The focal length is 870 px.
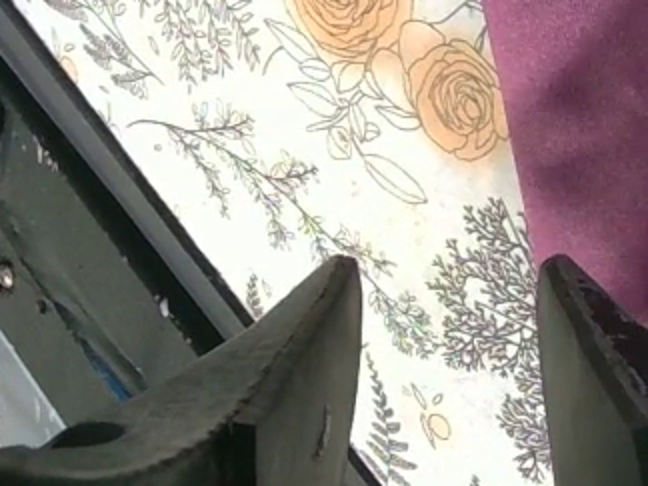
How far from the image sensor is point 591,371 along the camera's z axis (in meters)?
0.090

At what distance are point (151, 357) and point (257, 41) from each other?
0.472ft

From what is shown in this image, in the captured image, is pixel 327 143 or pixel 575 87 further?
pixel 327 143

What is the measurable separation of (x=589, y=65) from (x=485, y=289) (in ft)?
0.221

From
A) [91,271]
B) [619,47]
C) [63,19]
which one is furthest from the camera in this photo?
[91,271]

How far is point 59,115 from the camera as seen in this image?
33.2 cm

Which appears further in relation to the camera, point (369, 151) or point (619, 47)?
point (369, 151)

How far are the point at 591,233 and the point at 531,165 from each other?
0.70 inches

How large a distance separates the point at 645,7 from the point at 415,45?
0.203ft

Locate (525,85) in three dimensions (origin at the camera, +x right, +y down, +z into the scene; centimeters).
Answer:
(3.9, -3.0, 16.1)

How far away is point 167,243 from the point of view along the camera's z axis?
0.984ft

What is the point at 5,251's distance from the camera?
1.249ft

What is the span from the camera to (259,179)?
24.9cm

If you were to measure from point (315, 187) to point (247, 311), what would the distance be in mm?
60

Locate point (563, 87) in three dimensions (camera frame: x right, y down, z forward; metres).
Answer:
(0.045, -0.029, 0.155)

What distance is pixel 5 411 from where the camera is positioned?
0.452 meters

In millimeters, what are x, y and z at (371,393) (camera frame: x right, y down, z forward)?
(14, 41, 247)

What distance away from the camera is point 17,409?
44.0cm

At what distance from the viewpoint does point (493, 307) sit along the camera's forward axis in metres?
0.201

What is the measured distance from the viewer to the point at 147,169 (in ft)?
0.951

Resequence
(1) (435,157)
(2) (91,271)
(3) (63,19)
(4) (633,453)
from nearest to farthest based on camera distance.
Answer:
(4) (633,453) < (1) (435,157) < (3) (63,19) < (2) (91,271)

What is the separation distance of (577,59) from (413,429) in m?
0.123

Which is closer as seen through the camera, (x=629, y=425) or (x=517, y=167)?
(x=629, y=425)
